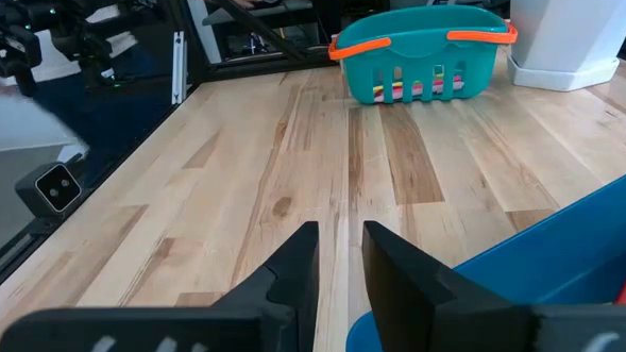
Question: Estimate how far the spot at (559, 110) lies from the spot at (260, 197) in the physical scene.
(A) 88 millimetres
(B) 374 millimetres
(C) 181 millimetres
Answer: (B)

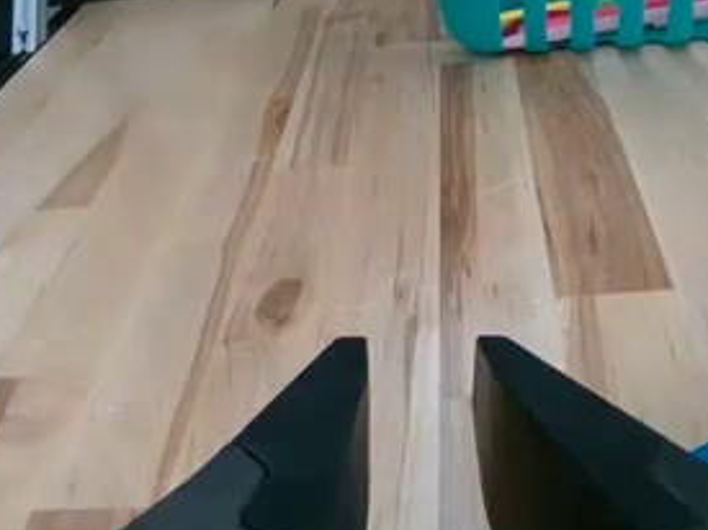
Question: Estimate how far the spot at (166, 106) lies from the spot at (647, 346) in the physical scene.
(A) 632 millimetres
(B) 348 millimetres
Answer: (B)

